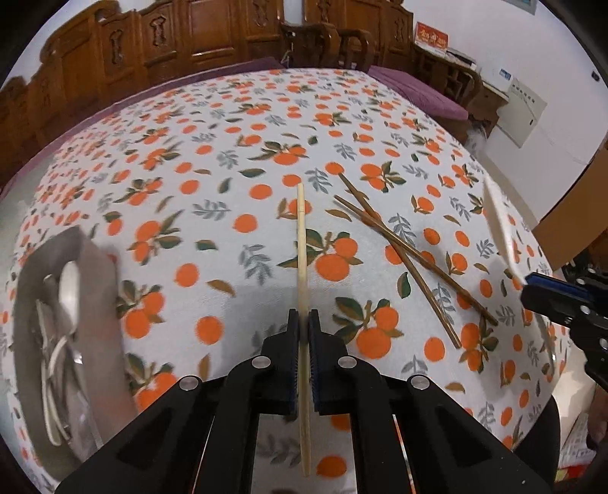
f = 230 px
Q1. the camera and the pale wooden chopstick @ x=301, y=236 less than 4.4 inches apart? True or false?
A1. false

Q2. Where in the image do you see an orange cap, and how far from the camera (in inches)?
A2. I can't spot any orange cap.

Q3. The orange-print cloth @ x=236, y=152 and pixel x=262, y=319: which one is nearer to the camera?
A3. pixel x=262, y=319

